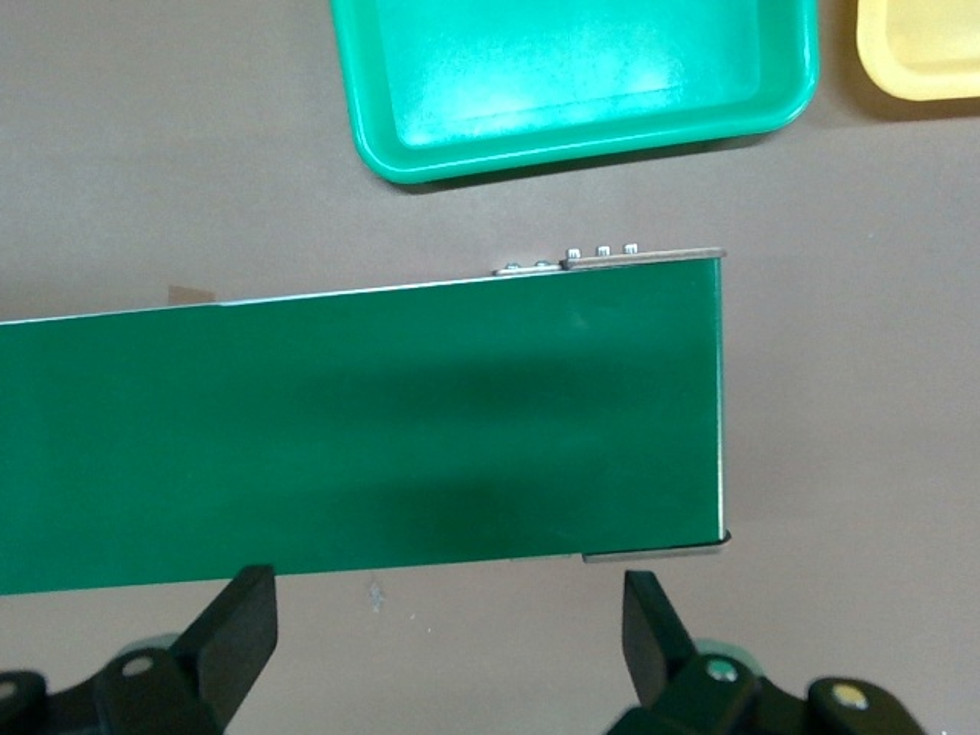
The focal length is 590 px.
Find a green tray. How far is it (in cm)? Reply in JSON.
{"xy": [461, 84], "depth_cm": 34.0}
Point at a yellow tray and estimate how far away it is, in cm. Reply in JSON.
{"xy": [916, 45], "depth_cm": 33.0}
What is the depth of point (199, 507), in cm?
31.3
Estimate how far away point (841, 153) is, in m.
0.34
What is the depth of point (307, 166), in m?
0.35
